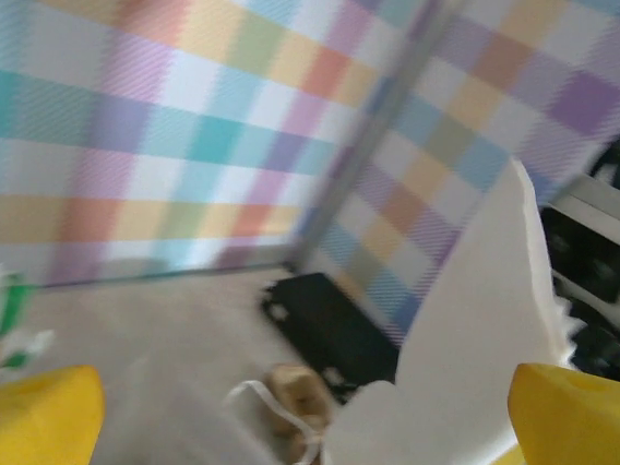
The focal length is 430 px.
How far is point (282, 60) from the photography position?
0.727 meters

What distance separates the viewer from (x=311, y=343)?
83.1 centimetres

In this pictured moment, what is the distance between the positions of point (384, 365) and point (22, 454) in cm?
84.2

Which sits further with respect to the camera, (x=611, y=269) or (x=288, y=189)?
(x=288, y=189)

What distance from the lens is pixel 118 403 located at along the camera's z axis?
594 millimetres

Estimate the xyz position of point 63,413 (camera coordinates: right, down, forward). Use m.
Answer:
(-0.046, 0.034, 0.079)

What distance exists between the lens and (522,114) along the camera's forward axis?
801 millimetres

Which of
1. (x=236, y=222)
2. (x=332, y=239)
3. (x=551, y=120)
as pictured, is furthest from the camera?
(x=332, y=239)

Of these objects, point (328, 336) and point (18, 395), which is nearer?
point (18, 395)

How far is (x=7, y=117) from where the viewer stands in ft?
1.703

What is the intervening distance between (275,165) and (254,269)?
290mm

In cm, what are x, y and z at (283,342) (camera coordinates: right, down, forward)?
(-5.4, 22.1, 86.6)

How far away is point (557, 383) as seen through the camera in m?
0.080

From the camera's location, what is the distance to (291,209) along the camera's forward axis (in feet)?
3.362

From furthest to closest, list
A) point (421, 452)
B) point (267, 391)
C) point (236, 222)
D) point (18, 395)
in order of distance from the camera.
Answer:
1. point (236, 222)
2. point (267, 391)
3. point (421, 452)
4. point (18, 395)

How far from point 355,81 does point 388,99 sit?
0.421ft

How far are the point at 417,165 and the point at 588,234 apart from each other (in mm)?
793

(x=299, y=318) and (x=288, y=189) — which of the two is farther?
(x=288, y=189)

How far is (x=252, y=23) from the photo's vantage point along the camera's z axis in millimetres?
649

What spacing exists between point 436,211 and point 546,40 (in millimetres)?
371

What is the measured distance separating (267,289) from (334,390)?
238 mm

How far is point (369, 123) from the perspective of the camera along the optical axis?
3.246 ft

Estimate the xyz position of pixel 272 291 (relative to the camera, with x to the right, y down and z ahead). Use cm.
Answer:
(-7.8, 12.2, 88.6)
